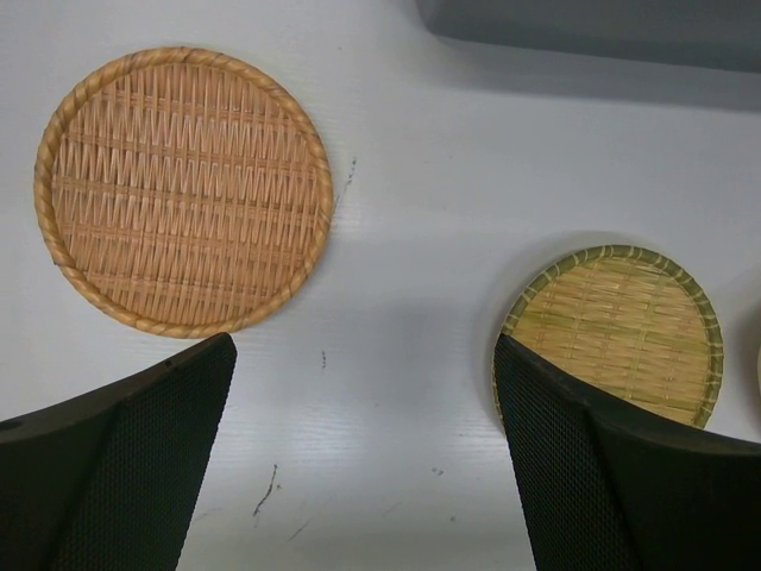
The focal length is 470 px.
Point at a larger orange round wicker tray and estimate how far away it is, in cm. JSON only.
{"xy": [183, 187], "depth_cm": 29.6}
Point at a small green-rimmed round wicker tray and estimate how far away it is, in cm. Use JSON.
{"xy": [616, 315], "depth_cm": 34.0}
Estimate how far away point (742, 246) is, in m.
0.358
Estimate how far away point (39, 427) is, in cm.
7.4
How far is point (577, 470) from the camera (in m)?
0.085
